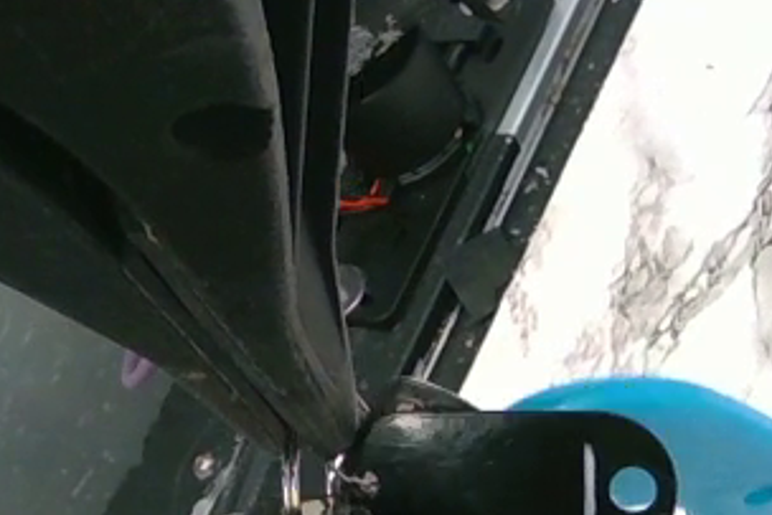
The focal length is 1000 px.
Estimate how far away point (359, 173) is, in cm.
49.3
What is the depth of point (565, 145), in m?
0.447
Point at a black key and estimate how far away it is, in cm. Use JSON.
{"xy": [519, 488], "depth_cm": 14.9}
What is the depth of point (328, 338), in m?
0.136
